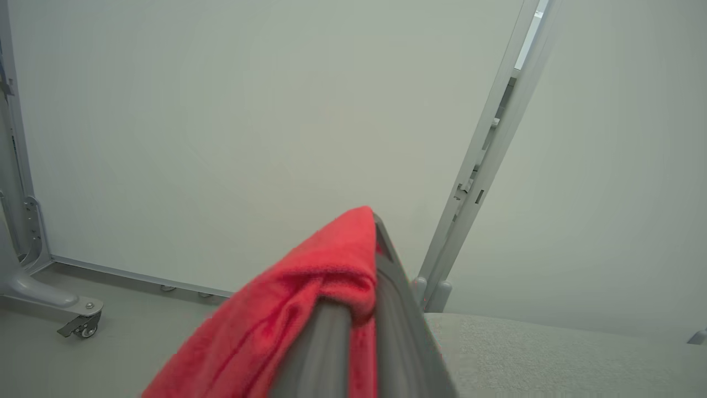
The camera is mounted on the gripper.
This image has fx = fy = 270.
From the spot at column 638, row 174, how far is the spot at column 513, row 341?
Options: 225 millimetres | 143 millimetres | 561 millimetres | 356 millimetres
561 millimetres
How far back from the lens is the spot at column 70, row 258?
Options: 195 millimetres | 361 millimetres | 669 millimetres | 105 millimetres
669 millimetres
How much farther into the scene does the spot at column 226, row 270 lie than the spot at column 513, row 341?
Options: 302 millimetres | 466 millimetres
302 millimetres
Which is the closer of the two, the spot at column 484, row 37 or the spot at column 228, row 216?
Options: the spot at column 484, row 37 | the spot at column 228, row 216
the spot at column 484, row 37
